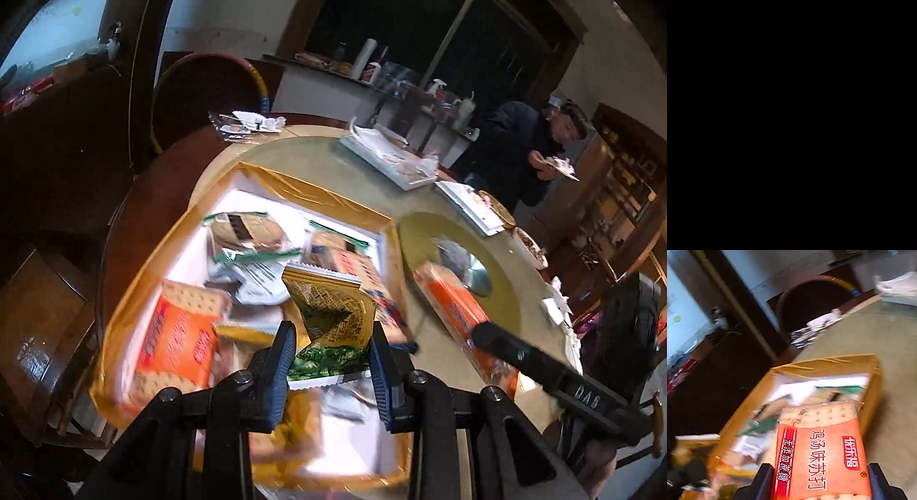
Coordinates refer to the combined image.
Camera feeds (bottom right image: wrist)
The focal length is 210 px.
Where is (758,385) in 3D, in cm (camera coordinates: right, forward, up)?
(-6.3, 40.4, -1.9)

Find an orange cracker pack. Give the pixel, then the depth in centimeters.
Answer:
[820, 460], 10.5 centimeters

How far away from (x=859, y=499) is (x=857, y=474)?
1.4 cm

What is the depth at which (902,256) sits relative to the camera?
1.182 metres

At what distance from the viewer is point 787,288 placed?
1.672 metres

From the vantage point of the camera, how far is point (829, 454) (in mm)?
107

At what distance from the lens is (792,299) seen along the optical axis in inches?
66.42

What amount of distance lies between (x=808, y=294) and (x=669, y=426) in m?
1.327

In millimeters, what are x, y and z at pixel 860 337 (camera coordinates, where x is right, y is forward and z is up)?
(157, 483, 92)

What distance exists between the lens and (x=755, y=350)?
60.03 inches

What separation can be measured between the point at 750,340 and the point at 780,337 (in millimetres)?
364

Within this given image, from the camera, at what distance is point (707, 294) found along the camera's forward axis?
138.7cm

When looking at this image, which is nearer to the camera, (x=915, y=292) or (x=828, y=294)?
(x=915, y=292)

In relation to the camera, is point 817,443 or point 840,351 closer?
point 817,443

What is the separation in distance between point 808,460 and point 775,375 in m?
0.323

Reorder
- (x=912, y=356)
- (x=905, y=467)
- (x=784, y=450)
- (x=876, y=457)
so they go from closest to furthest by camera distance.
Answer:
(x=784, y=450), (x=905, y=467), (x=876, y=457), (x=912, y=356)

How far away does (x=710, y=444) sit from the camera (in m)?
0.184

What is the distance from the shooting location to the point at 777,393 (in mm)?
416
